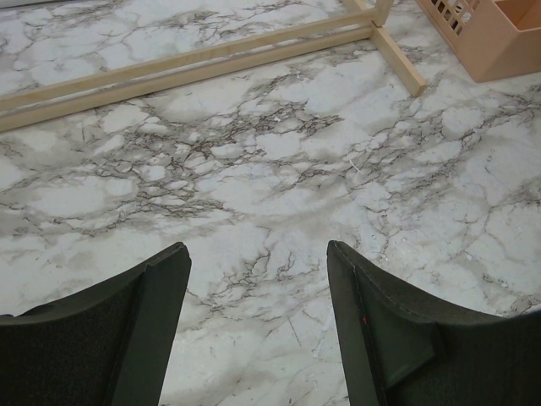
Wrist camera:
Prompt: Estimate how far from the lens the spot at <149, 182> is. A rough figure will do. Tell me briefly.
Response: Somewhere near 39 centimeters.

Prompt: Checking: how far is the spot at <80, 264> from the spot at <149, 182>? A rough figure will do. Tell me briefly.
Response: Just about 12 centimeters.

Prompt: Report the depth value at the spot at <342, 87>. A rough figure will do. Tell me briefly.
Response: The camera is 48 centimeters from the spot at <342, 87>.

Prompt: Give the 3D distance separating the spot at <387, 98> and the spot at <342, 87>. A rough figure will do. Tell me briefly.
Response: roughly 7 centimeters

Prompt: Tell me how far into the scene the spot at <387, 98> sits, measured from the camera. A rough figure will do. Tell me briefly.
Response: Close to 48 centimeters.

